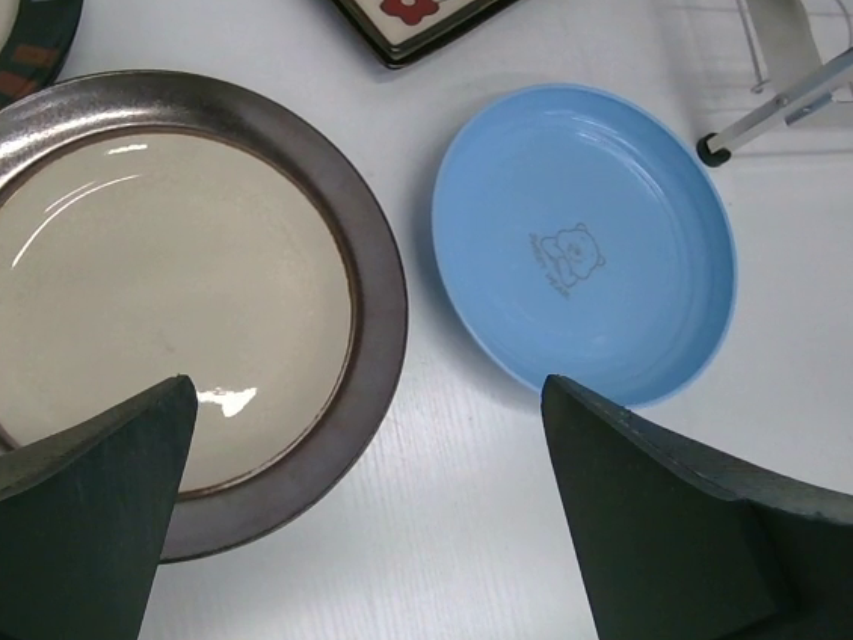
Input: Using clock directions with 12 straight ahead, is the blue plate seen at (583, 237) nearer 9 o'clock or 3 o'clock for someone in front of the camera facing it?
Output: 9 o'clock
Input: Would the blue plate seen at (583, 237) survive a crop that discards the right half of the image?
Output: no
